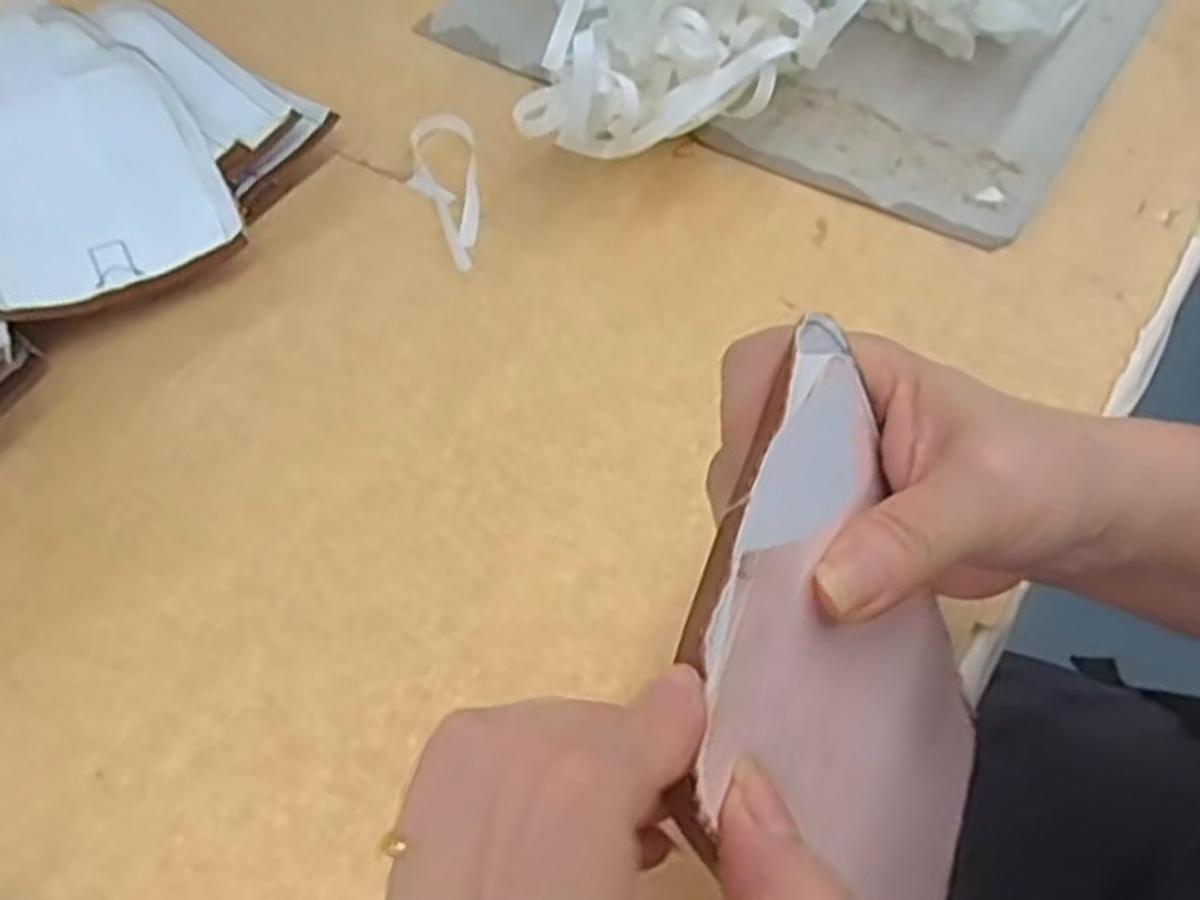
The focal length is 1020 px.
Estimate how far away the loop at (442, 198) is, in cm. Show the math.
Edges: (446, 113), (460, 273)
Real span ~ 8.2 cm
Apparent span = sqrt((460 - 446)**2 + (273 - 113)**2) = 161 px
Depth = focal length * real span / apparent span = 1020 * 8.2 / 161 = 52.0 cm
